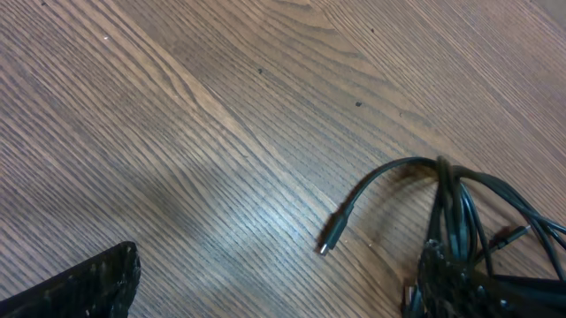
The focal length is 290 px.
I want to know how far the spot at <250, 96> is from the camera. Measure in m. Round it. Reply in plain English.
=> The depth is 0.21 metres.
I'm trying to figure out how much farther back the spot at <231, 77> is than the spot at <32, 187>. Any idea? Measure in m. Round it. Reply in plain English.
=> Estimated 0.05 metres.
Tell me if the spot at <34, 169> is farther away than the spot at <182, 59>. (Y/N)
=> N
